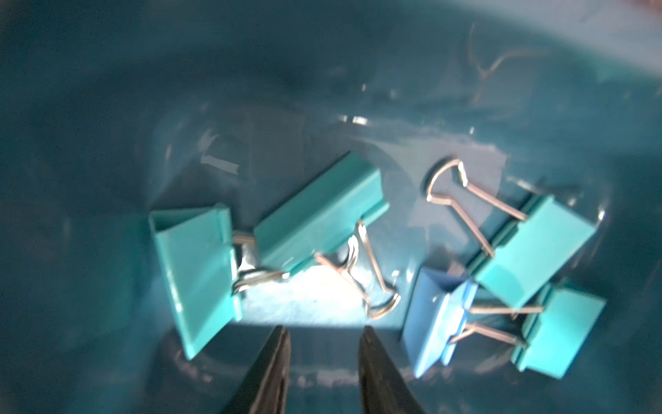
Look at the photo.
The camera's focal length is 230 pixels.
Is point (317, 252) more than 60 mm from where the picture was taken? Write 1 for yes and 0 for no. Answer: 1
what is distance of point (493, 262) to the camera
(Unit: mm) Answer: 121
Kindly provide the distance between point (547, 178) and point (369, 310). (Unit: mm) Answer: 108
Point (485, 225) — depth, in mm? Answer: 120
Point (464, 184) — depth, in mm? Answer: 109
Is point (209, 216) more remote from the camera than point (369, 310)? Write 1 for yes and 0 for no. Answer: 0
